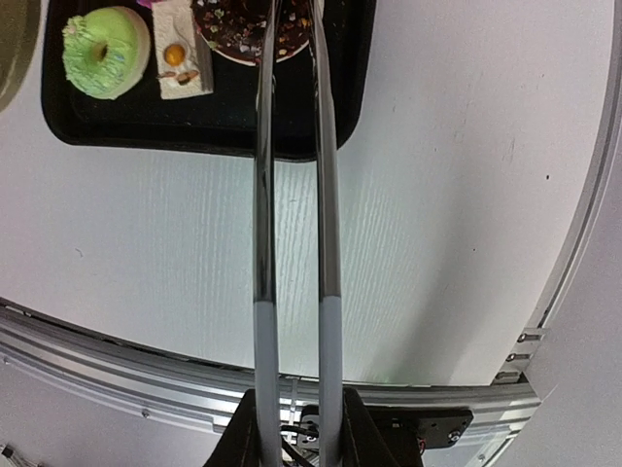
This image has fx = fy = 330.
The vector from the spot at (x=147, y=34) to the green iced doughnut near (x=102, y=39) has a length of 3.3 cm.
The green iced doughnut near (x=102, y=39) lies at roughly 17.3 cm from the camera.
For the spot at (x=147, y=34) versus the spot at (x=570, y=158), the deeper object is the spot at (x=570, y=158).
Relative to the camera, the spot at (x=39, y=343) sits at a depth of 30.7 cm.
Measured from the camera, the spot at (x=393, y=222) is 24.5 cm away.
The camera is separated from the spot at (x=385, y=167) by 23.0 cm.
